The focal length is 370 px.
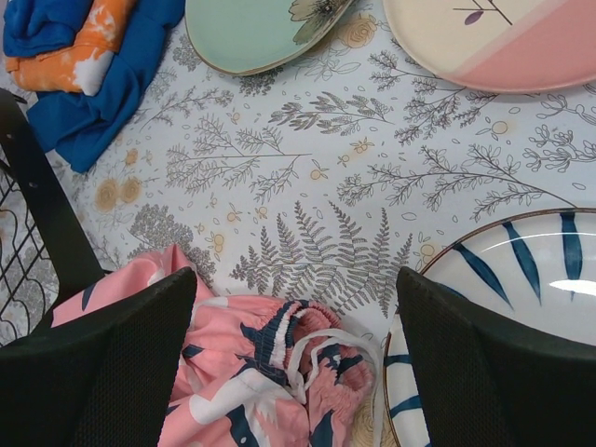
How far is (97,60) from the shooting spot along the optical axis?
0.383 meters

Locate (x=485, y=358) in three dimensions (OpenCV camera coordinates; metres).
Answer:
(0.040, 0.028, 0.078)

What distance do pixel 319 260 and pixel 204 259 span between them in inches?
4.60

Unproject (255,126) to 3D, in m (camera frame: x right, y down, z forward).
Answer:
(-0.039, -0.093, 0.334)

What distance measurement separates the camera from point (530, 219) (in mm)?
210

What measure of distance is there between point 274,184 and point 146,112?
199mm

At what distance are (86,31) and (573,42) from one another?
1.420 ft

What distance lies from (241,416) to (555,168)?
251 millimetres

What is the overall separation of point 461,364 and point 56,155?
0.549m

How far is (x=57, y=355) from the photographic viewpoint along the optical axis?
0.214ft

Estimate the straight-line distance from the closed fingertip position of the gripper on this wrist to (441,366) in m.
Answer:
0.066

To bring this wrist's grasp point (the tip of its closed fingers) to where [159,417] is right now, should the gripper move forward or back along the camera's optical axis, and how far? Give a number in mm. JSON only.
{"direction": "back", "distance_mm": 38}

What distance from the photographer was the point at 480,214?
0.237m

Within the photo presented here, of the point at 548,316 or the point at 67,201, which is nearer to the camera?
the point at 548,316

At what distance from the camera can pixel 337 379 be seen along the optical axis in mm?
249

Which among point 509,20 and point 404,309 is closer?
point 404,309

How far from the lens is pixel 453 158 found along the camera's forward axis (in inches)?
9.83

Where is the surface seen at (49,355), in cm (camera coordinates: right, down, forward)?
(-4.4, 2.2, 6.3)

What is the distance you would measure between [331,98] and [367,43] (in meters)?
0.051

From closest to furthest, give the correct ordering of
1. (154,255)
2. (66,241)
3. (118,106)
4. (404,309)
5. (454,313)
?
(454,313)
(404,309)
(154,255)
(66,241)
(118,106)

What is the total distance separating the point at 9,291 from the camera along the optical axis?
47.3cm

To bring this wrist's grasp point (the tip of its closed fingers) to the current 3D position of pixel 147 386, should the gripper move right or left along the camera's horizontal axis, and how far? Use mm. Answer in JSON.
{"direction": "left", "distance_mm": 41}

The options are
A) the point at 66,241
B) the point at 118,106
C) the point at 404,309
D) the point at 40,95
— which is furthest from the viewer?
the point at 40,95

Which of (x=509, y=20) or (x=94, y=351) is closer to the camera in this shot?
(x=94, y=351)

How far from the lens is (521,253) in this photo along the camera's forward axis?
21.5 centimetres

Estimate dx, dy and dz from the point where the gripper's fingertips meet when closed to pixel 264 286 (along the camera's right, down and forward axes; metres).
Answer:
(-0.026, 0.030, 0.155)

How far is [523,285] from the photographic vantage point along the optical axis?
21.4 cm
